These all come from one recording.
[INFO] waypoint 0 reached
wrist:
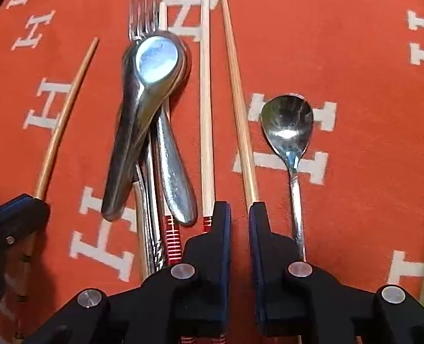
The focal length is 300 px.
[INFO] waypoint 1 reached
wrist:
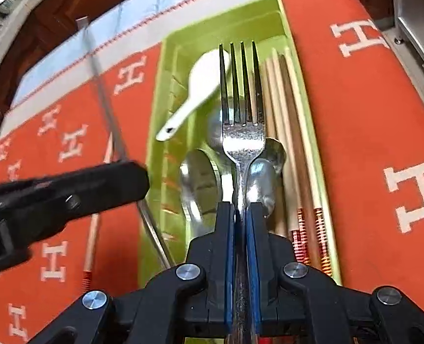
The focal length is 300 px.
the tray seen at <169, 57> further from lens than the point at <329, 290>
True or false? True.
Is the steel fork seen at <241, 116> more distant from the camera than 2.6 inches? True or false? True.
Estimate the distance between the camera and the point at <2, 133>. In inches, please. 20.8 inches.
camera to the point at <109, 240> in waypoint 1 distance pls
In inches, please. 10.5 inches.
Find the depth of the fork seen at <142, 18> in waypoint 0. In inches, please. 7.6 inches.
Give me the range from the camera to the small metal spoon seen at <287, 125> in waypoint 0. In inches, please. 5.6 inches.
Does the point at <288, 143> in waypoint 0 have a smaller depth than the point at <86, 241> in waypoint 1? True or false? True.
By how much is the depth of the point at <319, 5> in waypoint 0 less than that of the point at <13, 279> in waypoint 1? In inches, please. 6.4 inches.
